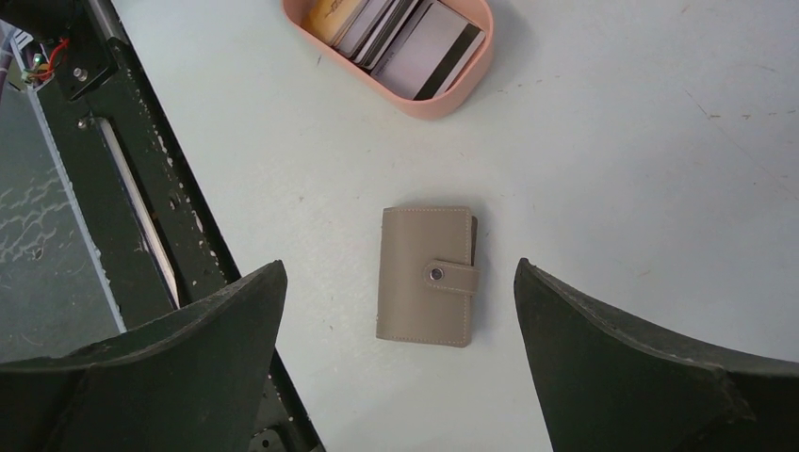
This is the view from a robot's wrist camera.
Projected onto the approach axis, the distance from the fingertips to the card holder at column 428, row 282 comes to 78 mm.
